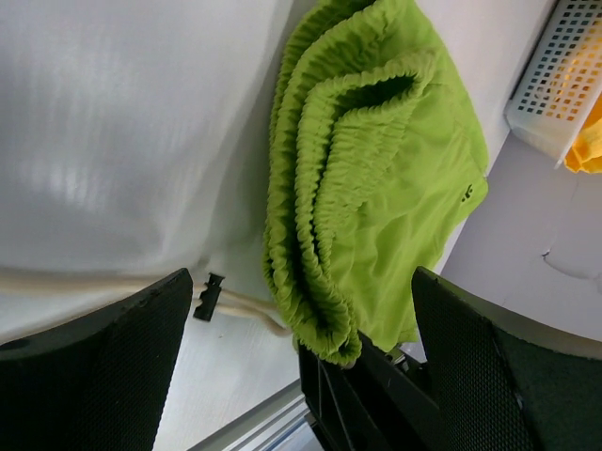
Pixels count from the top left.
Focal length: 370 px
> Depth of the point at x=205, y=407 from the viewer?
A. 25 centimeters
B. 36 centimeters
A.
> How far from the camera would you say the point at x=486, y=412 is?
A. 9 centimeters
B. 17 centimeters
A.
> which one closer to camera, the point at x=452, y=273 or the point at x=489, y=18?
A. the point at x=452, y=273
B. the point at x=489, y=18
B.
